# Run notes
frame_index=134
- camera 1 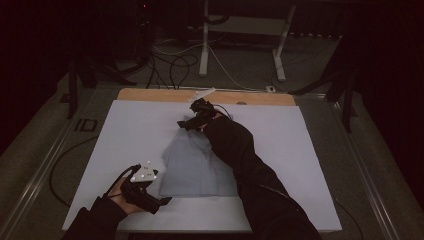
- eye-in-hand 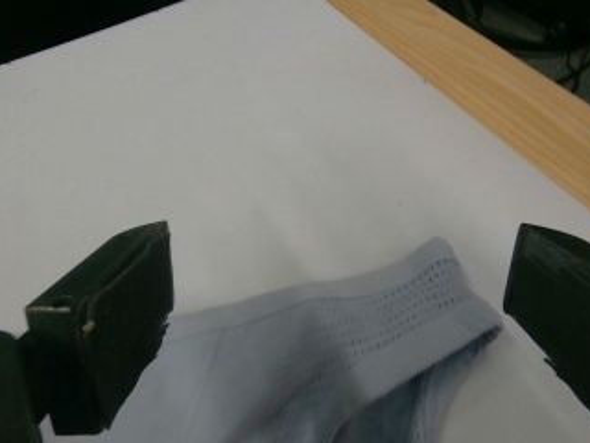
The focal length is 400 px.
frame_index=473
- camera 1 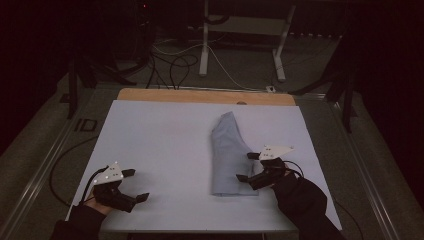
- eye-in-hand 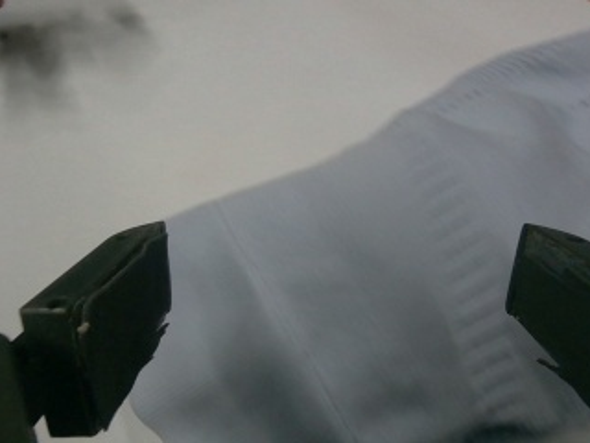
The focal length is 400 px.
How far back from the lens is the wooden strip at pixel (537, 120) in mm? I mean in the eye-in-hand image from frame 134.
Roughly 279 millimetres.
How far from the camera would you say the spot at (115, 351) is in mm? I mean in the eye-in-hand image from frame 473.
Roughly 70 millimetres.
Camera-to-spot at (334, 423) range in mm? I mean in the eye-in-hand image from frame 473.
Roughly 129 millimetres.
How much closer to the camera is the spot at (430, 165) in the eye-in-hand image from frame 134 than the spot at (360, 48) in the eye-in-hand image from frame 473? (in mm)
72 millimetres.
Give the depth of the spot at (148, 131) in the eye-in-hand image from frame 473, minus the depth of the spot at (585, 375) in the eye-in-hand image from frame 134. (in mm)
194 millimetres.
